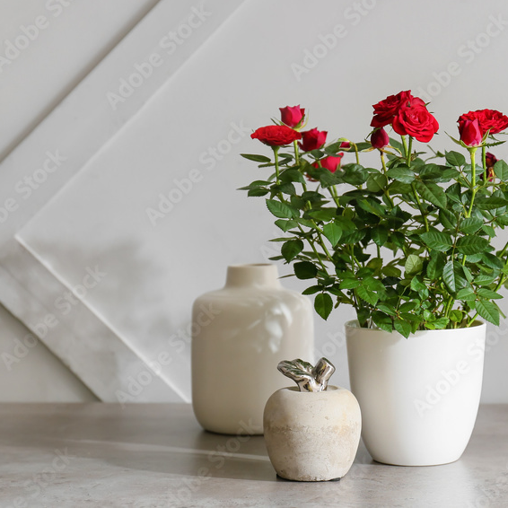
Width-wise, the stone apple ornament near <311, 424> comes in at 3 inches.
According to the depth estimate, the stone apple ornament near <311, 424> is 37 inches from the camera.
